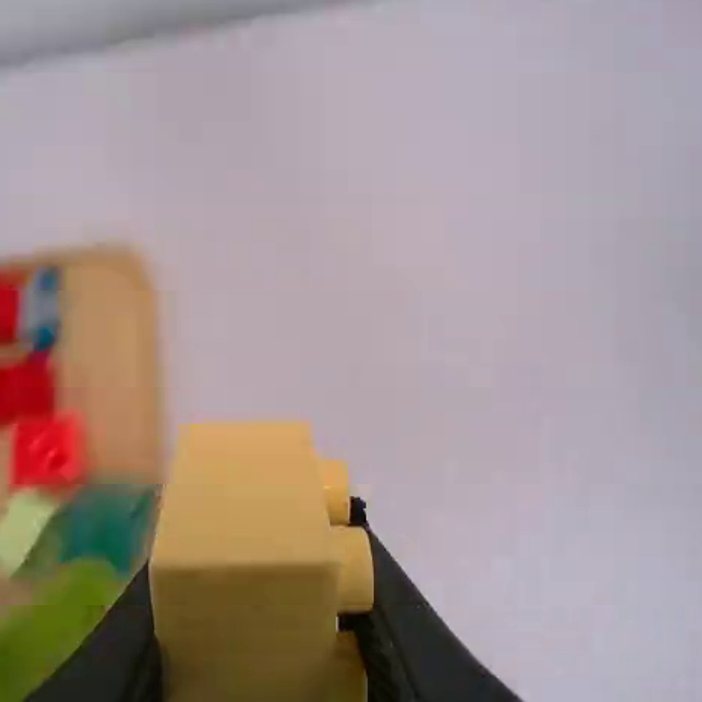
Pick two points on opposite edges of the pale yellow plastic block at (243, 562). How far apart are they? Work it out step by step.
Actual size ~ 1.9 cm
Edge pixels: (152, 562), (336, 562)
Size in pixels = 336 - 152 = 184 px
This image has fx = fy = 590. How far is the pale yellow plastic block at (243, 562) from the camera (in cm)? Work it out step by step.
Depth = focal length * actual size / size in pixels = 590 * 1.9 / 184 = 6.1 cm
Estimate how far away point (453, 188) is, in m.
0.359
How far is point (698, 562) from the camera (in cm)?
26.4
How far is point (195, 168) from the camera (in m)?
0.383
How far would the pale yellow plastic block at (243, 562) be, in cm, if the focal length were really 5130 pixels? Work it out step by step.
Depth = focal length * actual size / size in pixels = 5130 * 1.9 / 184 = 53.0 cm
